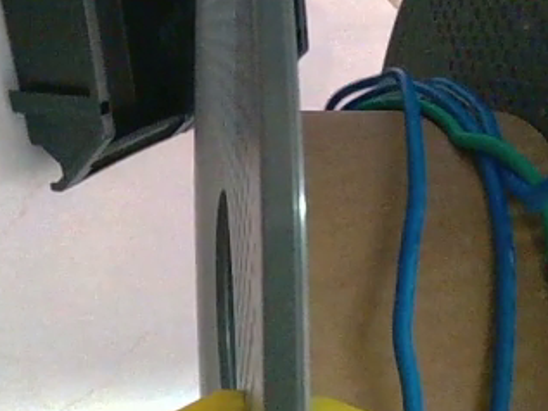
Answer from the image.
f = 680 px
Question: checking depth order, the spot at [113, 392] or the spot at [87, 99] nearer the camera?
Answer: The nearer one is the spot at [87, 99].

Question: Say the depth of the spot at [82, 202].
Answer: It's about 47.0 centimetres away.

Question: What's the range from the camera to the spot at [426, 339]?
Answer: Its depth is about 12.5 centimetres.

